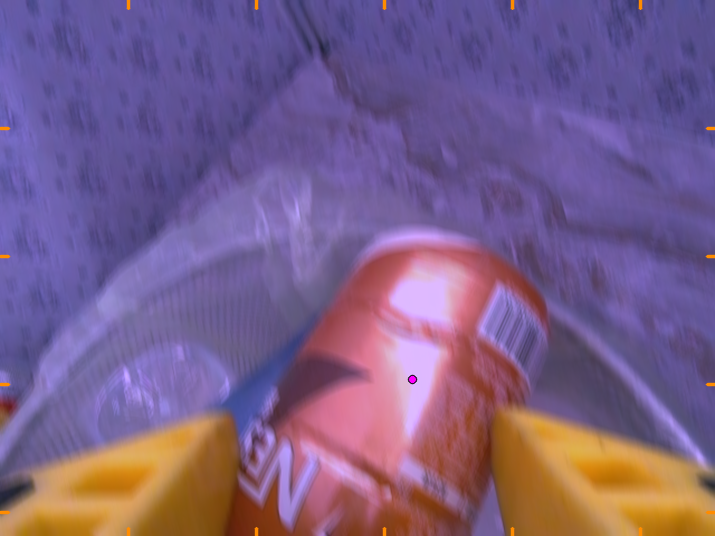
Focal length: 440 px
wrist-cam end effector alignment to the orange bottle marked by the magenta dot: Right 10 millimeters, up 15 millimeters
